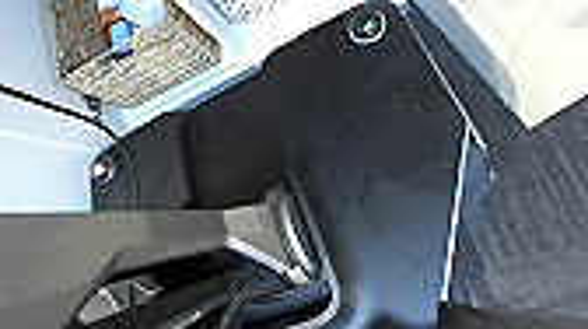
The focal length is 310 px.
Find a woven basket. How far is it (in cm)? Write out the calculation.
Pixel: (173, 50)
Edges: (57, 54), (218, 54)
Apparent span = 218 - 57 = 161 px
Actual span ≈ 37.1 cm
Depth = focal length * actual span / apparent span = 310 * 37.1 / 161 = 71.4 cm
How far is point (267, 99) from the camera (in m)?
0.55
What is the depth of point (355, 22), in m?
0.46
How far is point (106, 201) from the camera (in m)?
0.58
